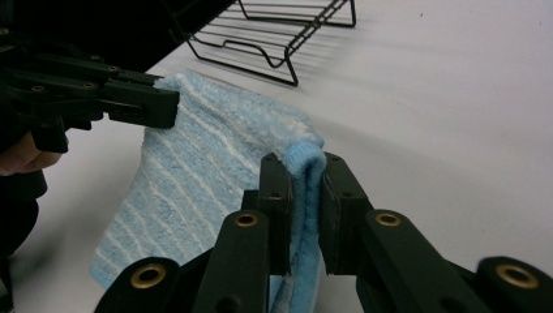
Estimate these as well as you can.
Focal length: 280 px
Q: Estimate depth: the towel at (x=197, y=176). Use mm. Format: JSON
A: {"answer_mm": 161}
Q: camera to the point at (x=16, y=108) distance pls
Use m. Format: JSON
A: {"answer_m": 0.146}
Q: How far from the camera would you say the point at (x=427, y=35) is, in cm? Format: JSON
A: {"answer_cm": 27.1}
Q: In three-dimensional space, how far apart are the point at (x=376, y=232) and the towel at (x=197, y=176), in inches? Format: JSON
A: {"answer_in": 4.7}
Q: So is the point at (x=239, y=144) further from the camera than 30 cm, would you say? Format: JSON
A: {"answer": false}
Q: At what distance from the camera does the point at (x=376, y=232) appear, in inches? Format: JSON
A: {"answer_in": 2.5}
